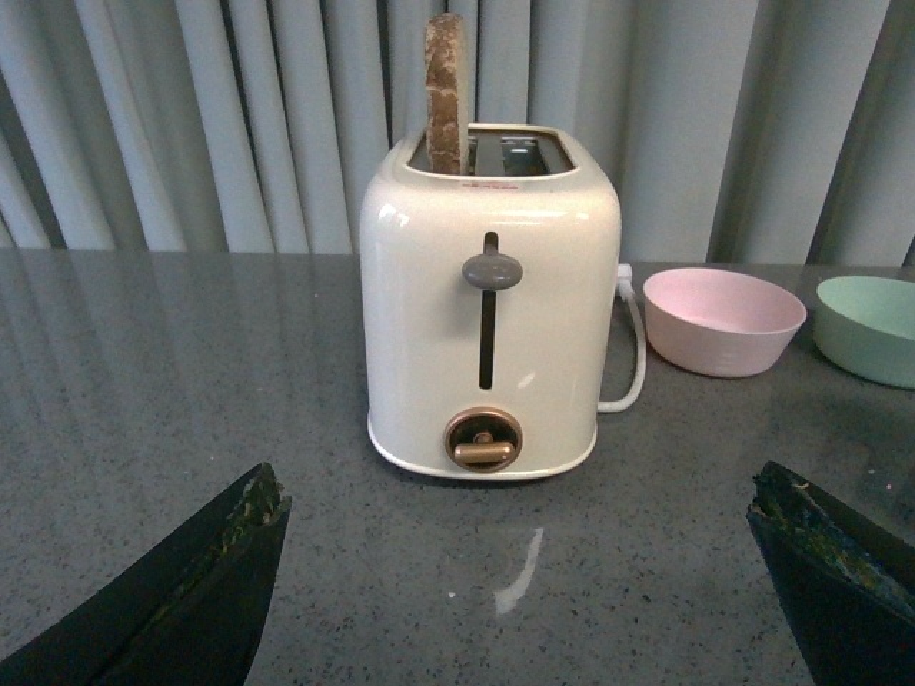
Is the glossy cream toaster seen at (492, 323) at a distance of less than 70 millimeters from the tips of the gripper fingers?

no

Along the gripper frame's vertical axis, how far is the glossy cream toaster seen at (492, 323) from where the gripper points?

down 46 millimeters

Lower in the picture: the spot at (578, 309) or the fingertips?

the fingertips

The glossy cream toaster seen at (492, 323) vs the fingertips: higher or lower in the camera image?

higher

